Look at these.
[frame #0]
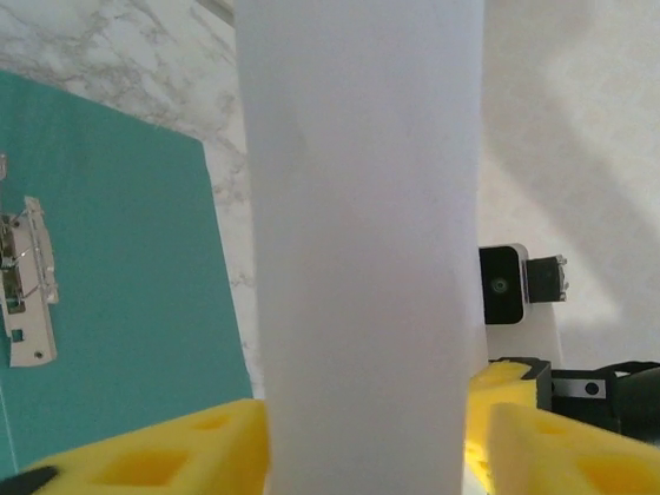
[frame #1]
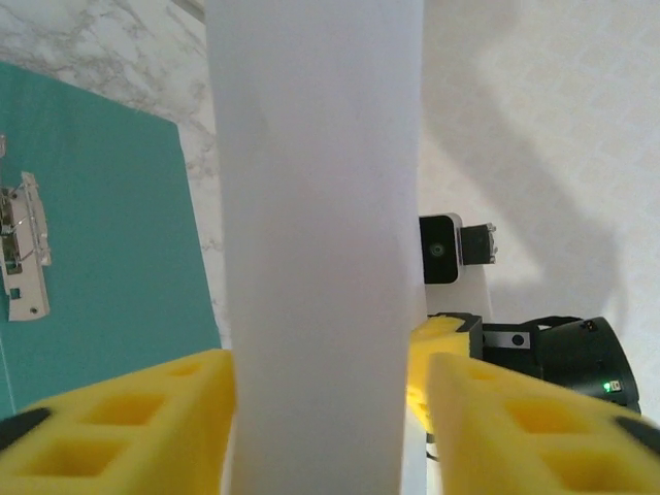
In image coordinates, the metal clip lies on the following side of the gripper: left.
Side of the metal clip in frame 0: left.
